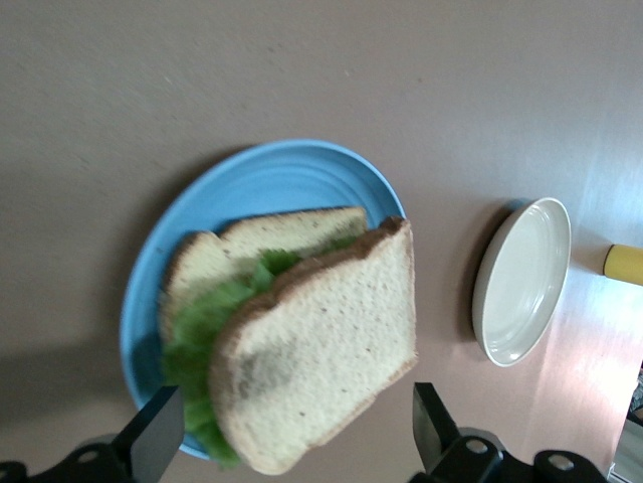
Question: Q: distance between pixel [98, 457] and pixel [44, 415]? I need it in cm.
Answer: 12 cm.

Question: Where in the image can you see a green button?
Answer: I don't see a green button.

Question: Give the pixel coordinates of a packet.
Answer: This photo doesn't show any packet.

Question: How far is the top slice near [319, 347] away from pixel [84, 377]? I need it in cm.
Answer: 12 cm.

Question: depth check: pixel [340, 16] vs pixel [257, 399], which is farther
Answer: Pixel [340, 16].

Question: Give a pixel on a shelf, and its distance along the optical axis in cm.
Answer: I can't answer that: there isn't a shelf in the photo.

